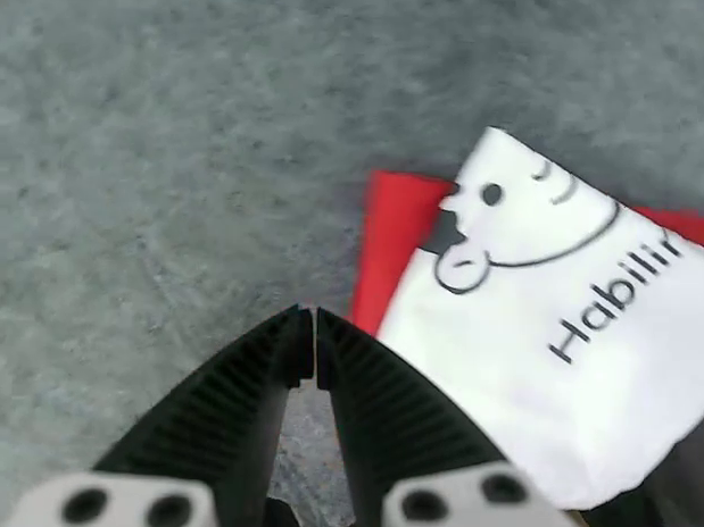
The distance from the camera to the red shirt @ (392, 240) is 24.5 centimeters.
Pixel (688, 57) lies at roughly 24.1 centimeters from the camera.
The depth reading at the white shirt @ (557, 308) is 24.3 centimeters.
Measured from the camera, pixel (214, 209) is 24.4 centimeters away.
